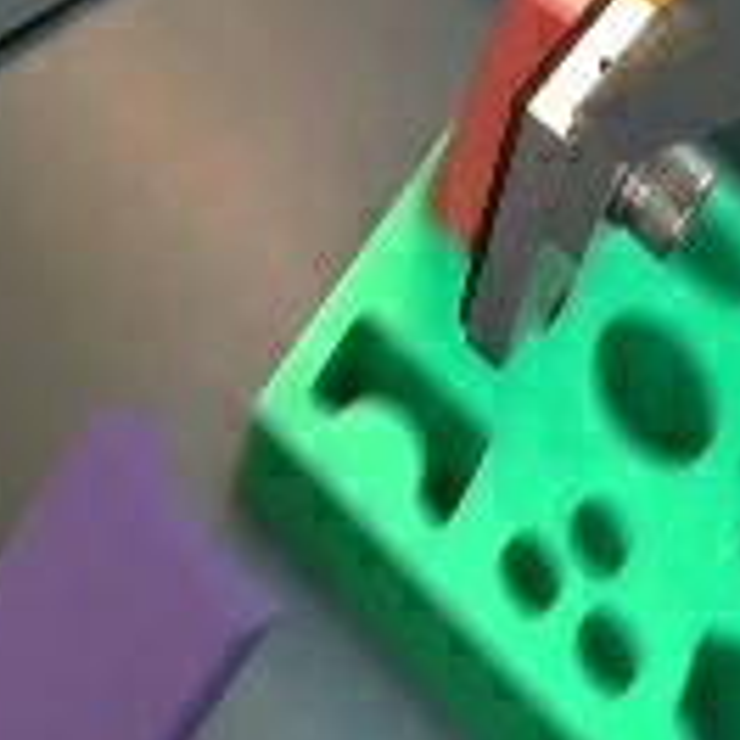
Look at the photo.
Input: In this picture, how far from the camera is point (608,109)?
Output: About 0.107 meters from the camera.
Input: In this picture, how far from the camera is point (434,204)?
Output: About 0.374 meters from the camera.
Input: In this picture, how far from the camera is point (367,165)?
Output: About 0.446 meters from the camera.
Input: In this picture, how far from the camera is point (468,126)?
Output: About 0.343 meters from the camera.
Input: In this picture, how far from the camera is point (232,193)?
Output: About 0.415 meters from the camera.
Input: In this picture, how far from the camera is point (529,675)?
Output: About 0.310 meters from the camera.
